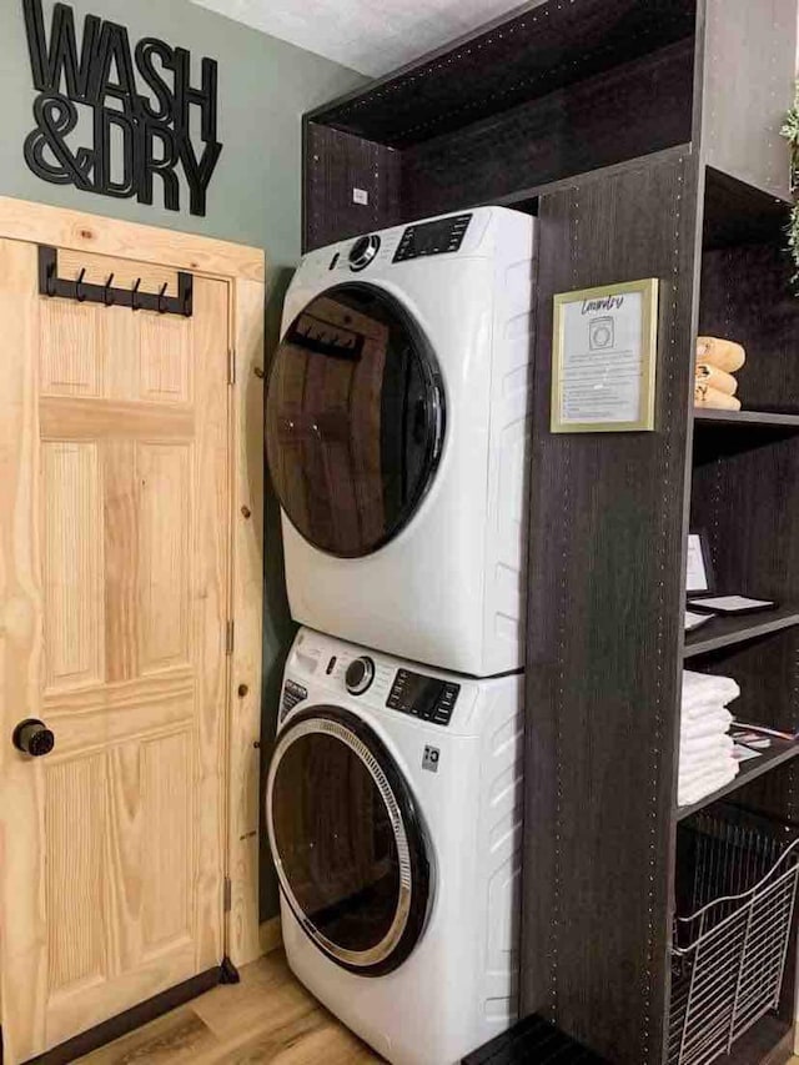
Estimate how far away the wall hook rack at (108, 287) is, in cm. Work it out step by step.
Edges: (38, 270), (193, 296)
True size ≈ 35.9 cm
Size in the image = √((193 − 38)² + (296 − 270)²) = 157 px
Focal length ≈ 850 px
Distance = focal length × true size ÷ size in the image = 850 × 35.9 ÷ 157 = 194.4 cm
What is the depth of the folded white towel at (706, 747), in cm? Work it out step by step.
Edges: (679, 752), (733, 744)
True size ≈ 11.2 cm
Size in the image = √((733 − 679)² + (752 − 744)²) = 55 px
Distance = focal length × true size ÷ size in the image = 850 × 11.2 ÷ 55 = 173.1 cm
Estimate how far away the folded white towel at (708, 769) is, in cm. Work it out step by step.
Edges: (678, 770), (738, 766)
True size ≈ 12.1 cm
Size in the image = √((738 − 678)² + (770 − 766)²) = 60 px
Distance = focal length × true size ÷ size in the image = 850 × 12.1 ÷ 60 = 171.4 cm
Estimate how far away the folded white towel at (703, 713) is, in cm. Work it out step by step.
Edges: (681, 715), (724, 706)
True size ≈ 9.0 cm
Size in the image = √((724 − 681)² + (715 − 706)²) = 44 px
Distance = focal length × true size ÷ size in the image = 850 × 9.0 ÷ 44 = 173.9 cm
